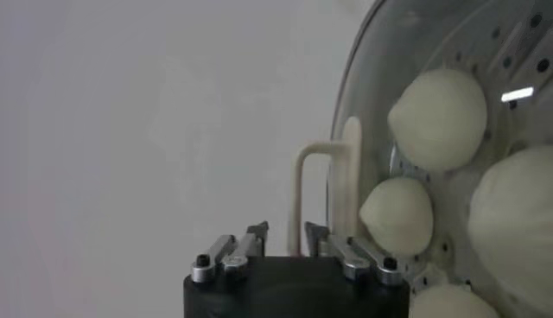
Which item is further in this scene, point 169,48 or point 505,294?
point 169,48

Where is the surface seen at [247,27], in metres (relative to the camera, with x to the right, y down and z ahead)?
(-0.055, -0.239, 0.509)

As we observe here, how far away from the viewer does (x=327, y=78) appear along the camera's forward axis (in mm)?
511

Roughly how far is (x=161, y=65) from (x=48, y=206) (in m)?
0.321

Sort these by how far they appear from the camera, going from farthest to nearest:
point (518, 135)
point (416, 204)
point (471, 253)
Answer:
point (416, 204), point (471, 253), point (518, 135)

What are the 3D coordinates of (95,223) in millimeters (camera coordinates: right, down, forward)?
(-325, 112, 502)

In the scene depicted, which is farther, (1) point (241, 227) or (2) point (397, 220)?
(1) point (241, 227)

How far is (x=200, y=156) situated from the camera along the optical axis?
20.04 inches

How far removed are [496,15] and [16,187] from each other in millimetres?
703

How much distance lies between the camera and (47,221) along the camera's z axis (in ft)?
1.641

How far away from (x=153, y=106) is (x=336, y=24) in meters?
0.363

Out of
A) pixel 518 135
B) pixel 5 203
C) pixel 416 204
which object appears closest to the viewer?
pixel 518 135

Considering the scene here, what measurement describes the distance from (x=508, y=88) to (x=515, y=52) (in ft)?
0.074

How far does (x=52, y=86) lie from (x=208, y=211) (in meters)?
0.361

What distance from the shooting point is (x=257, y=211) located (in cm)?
50.5

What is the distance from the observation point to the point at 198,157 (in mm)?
509

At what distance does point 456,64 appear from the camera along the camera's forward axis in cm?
22.2

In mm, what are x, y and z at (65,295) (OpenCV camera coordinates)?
(-373, 236, 493)

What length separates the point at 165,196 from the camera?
0.502 metres

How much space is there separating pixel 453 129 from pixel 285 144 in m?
0.339

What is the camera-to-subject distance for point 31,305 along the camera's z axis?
0.489 m

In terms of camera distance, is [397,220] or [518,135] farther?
[397,220]

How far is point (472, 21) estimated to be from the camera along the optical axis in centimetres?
20.4
